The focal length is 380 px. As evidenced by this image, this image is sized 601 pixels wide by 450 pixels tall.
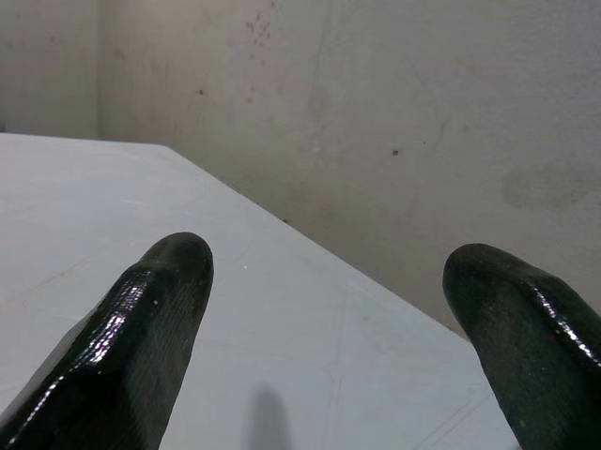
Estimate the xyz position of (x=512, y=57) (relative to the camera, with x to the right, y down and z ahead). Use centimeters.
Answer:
(20.7, -16.8, 37.6)

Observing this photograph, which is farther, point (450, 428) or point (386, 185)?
point (386, 185)

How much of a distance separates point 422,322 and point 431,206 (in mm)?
173

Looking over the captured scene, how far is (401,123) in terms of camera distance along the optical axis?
0.476 metres

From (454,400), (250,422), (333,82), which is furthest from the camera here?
(333,82)

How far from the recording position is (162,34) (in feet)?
3.066

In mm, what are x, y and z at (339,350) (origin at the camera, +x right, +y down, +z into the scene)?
(24, 88, 267)

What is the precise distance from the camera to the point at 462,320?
0.094m

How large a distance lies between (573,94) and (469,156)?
0.348 feet

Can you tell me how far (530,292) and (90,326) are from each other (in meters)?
0.077

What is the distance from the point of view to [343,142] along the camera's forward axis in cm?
55.3

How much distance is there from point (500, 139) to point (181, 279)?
39.8 cm

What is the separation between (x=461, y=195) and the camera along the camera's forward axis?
1.386 feet

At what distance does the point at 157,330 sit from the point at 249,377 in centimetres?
17.6

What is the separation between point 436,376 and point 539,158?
0.782 ft

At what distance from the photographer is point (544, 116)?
357 mm

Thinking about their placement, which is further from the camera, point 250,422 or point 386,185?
point 386,185

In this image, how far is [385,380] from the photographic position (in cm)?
24.8

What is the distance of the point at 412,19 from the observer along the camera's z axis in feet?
1.496

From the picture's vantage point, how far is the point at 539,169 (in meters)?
0.363

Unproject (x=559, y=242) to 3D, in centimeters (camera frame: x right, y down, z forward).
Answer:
(23.8, 1.6, 35.4)

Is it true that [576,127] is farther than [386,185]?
No

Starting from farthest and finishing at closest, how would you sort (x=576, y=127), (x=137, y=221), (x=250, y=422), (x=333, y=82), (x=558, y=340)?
(x=333, y=82)
(x=137, y=221)
(x=576, y=127)
(x=250, y=422)
(x=558, y=340)
